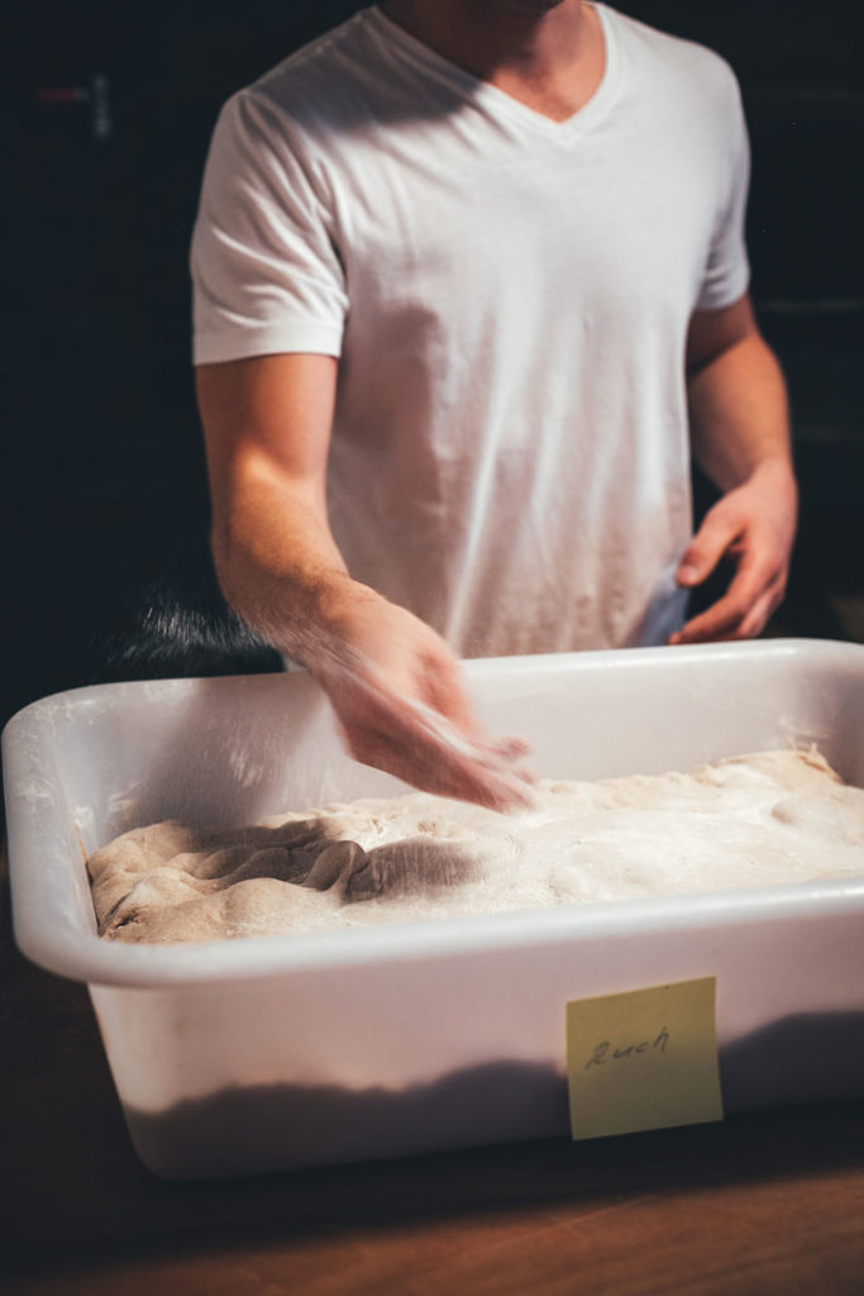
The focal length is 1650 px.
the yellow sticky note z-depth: 84 cm
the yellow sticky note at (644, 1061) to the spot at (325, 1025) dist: 17 cm
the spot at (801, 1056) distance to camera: 87 cm
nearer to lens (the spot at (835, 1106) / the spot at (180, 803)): the spot at (835, 1106)
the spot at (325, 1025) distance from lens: 80 cm
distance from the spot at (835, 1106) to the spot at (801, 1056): 4 cm
